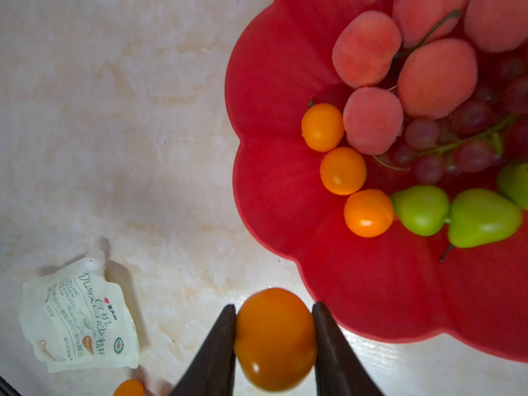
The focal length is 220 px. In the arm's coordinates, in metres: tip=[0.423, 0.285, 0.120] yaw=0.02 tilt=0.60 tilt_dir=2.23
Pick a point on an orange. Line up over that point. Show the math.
Orange: pixel (275, 336)
Spot straight below the gripper: (272, 315)
Offset right in the image ≈ 0.007 m
Offset up in the image ≈ 0.003 m
Image right, in the arm's axes = (cos(yaw), sin(yaw)) = (cos(0.02), sin(0.02)) = (1.000, 0.020)
Image up, in the arm's axes = (-sin(yaw), cos(yaw)) = (-0.020, 1.000)
Move = offset right × image right + offset up × image up = 0.007 × (1.000, 0.020) + 0.003 × (-0.020, 1.000) = (0.007, 0.003) m
Goal = tip + move = (0.423, 0.285) + (0.007, 0.003) = (0.430, 0.288) m
Length of the move = √(0.007² + 0.003²) = 0.008 m
Lined up already (within 0.02 m)? 0.008 < 0.02, so yes
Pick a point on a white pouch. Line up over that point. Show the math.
White pouch: pixel (75, 318)
Spot straight below the gripper: (272, 315)
Offset right in the image ≈ -0.339 m
Offset up in the image ≈ -0.117 m
Image right, in the arm's axes = (cos(yaw), sin(yaw)) = (cos(0.02), sin(0.02)) = (1.000, 0.020)
Image up, in the arm's axes = (-sin(yaw), cos(yaw)) = (-0.020, 1.000)
Move = offset right × image right + offset up × image up = -0.339 × (1.000, 0.020) + (-0.117) × (-0.020, 1.000) = (-0.337, -0.124) m
Goal = tip + move = (0.423, 0.285) + (-0.337, -0.124) = (0.086, 0.161) m
Length of the move = √((-0.337)² + (-0.124)²) = 0.359 m
Lined up already (within 0.02 m)? 0.359 ≥ 0.02, so no
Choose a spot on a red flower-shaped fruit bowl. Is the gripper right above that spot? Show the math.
Red flower-shaped fruit bowl: pixel (511, 294)
Spot straight below the gripper: (272, 315)
Offset right in the image ≈ 0.110 m
Offset up in the image ≈ -0.004 m
Image right, in the arm's axes = (cos(yaw), sin(yaw)) = (cos(0.02), sin(0.02)) = (1.000, 0.020)
Image up, in the arm's axes = (-sin(yaw), cos(yaw)) = (-0.020, 1.000)
Move = offset right × image right + offset up × image up = 0.110 × (1.000, 0.020) + (-0.004) × (-0.020, 1.000) = (0.110, -0.002) m
Goal = tip + move = (0.423, 0.285) + (0.110, -0.002) = (0.533, 0.283) m
Length of the move = √(0.110² + (-0.002)²) = 0.110 m
Lined up (within 0.02 m)? 0.110 ≥ 0.02, so no
